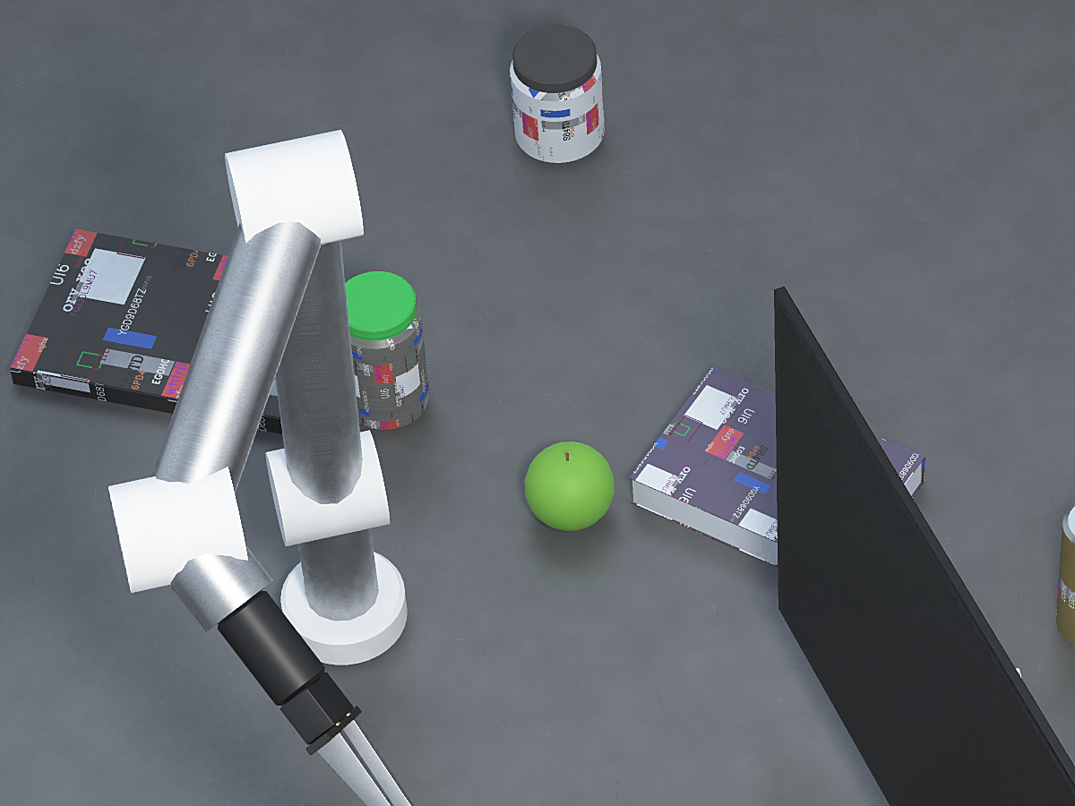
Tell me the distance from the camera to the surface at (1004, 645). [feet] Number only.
11.3

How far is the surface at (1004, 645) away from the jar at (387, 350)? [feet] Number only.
1.9

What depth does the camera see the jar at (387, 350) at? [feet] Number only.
11.6

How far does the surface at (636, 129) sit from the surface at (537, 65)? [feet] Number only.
0.4

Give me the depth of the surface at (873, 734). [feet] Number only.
10.5

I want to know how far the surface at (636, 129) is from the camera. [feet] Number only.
12.6

